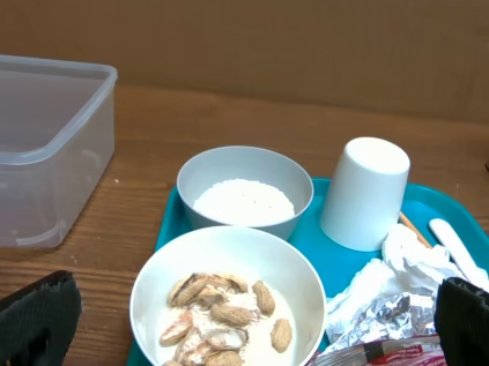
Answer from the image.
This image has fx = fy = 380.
Question: The thin wooden stick or the small white bowl at (230, 249): which one is farther away from the camera?
Answer: the thin wooden stick

Question: Is the breadth of the matte cylindrical cup at (358, 217) smaller than 9.8 cm? Write 1 for yes and 0 for no.
Answer: 1

Question: Which is the more faraway one, the matte cylindrical cup at (358, 217) or the crinkled foil wrapper?
Answer: the matte cylindrical cup

Question: In the real world, how long is the matte cylindrical cup at (358, 217) in centimetres?
Answer: 10.0 cm

